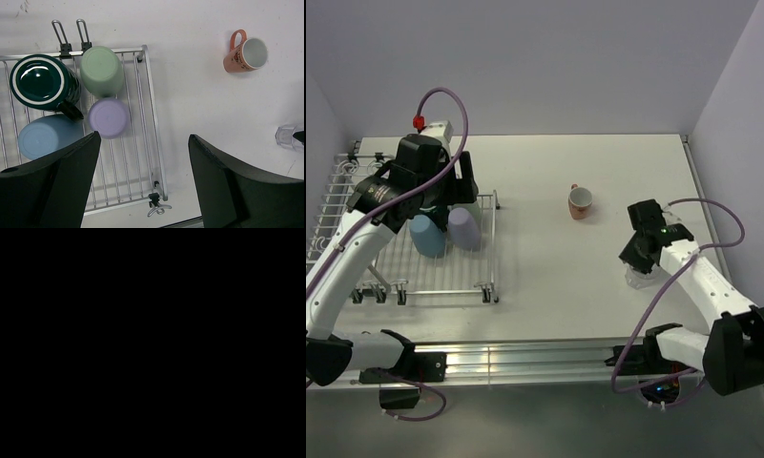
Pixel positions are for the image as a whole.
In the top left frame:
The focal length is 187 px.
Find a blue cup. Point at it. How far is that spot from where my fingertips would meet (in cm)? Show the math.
Where the fingertips would meet: at (143, 137), depth ≈ 14.9 cm
Blue cup: at (45, 136), depth ≈ 24.8 cm
Ahead = object depth − fingertip depth = 24.8 − 14.9 = 9.9 cm
Right of the fingertips ≈ -13.7 cm
Down from the fingertips ≈ 1.2 cm
Distance = √(ahead² + right² + down²) = √(9.9² + (-13.7)² + 1.2²) = 16.9 cm
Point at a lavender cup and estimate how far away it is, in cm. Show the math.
Position in the image: (108, 117)
Opposite edges: (87, 118), (128, 118)
Size in pixels = 128 − 87 = 41 px
Physical size ≈ 5.7 cm
Depth = focal length × physical size / size in pixels = 187 × 5.7 / 41 = 26.0 cm
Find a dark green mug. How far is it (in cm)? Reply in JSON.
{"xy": [38, 83], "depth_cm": 26.7}
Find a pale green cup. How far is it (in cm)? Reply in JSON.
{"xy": [100, 71], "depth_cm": 26.5}
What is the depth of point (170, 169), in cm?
44.6
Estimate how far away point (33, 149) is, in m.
0.245
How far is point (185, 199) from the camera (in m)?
0.454
